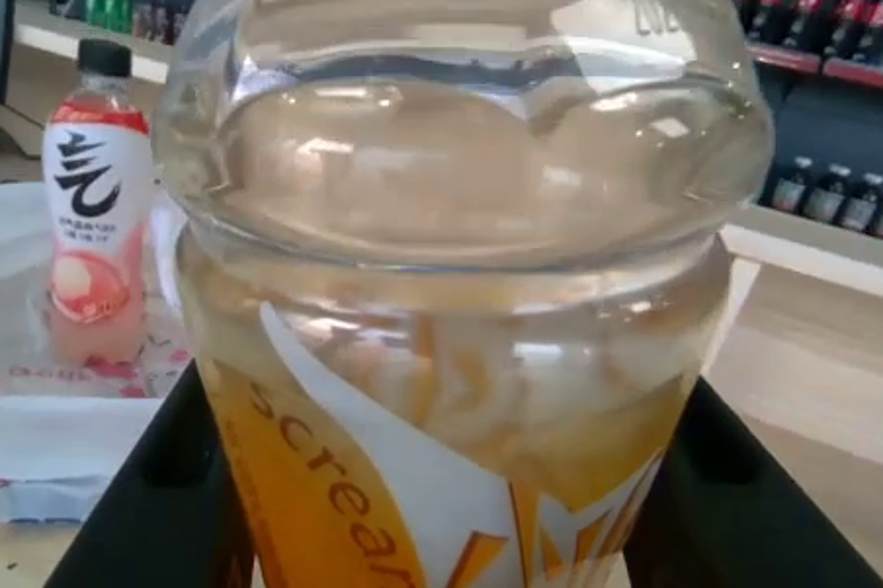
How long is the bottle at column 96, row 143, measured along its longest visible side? At full length, the bottle at column 96, row 143 measures close to 20 cm.
